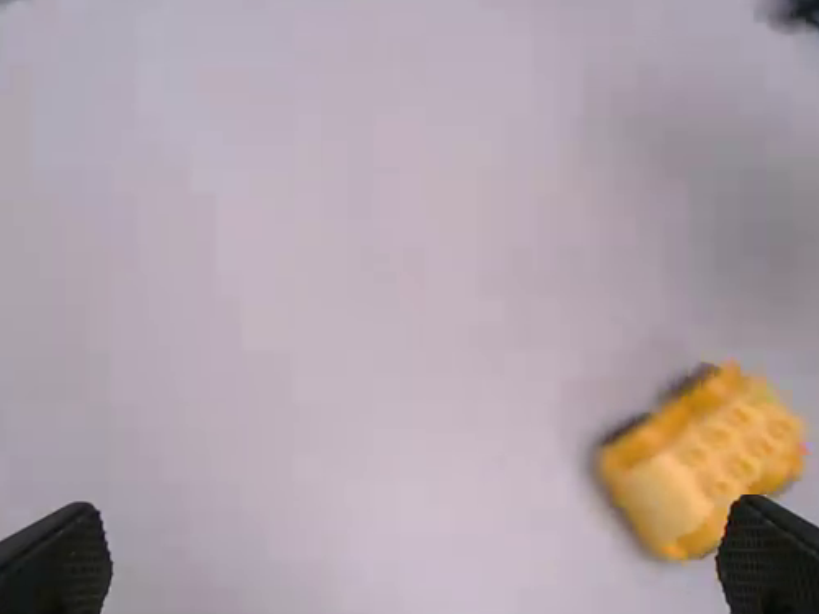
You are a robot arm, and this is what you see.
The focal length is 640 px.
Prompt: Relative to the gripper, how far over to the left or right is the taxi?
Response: Right 125 mm

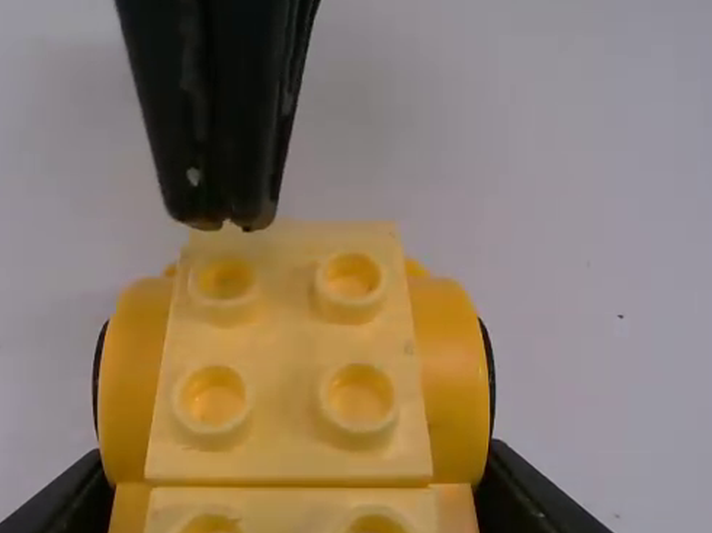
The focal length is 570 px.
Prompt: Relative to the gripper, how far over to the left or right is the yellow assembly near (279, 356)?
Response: Left 2 mm

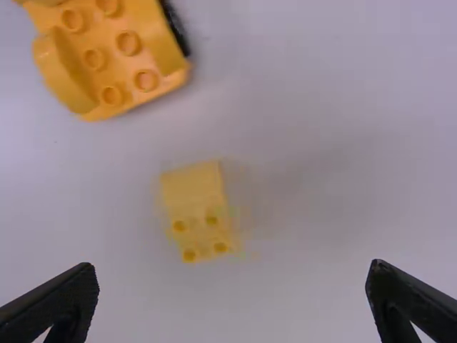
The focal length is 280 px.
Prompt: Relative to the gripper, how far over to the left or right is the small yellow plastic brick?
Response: Left 18 mm

